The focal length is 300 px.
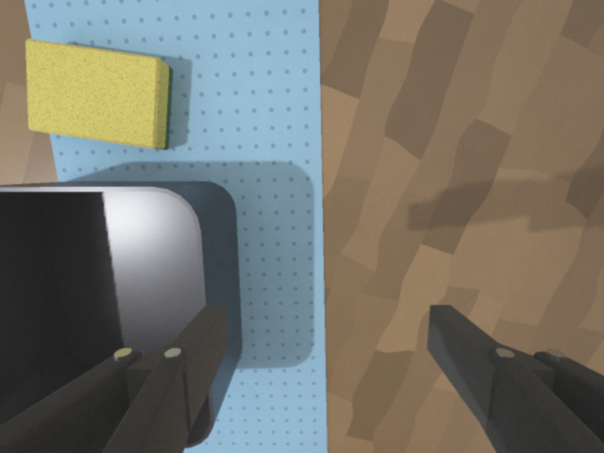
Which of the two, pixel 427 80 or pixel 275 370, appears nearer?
pixel 427 80

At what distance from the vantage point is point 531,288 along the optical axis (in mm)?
278

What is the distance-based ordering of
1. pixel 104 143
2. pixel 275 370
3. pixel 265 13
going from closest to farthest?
1. pixel 265 13
2. pixel 104 143
3. pixel 275 370

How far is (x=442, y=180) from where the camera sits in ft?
0.861

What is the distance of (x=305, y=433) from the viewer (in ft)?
1.041

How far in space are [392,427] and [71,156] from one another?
1.365 feet

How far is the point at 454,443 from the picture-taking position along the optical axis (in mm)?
314

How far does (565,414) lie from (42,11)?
397mm

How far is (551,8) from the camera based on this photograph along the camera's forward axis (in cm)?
23.4

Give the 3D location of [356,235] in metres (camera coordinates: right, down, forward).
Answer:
(0.051, 0.008, 0.275)

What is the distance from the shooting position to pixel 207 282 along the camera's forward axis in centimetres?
19.8

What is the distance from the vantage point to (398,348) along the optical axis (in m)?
0.295

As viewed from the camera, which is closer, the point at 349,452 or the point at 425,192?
the point at 425,192

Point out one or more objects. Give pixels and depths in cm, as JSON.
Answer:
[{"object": "bin", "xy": [110, 280], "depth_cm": 28.8}, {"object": "sponge", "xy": [98, 94], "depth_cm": 23.4}]

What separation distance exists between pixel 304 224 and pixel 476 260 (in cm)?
16.3

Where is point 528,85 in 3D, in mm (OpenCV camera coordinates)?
(188, -117, 245)

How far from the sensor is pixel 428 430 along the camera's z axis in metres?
0.312

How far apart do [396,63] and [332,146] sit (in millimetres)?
84
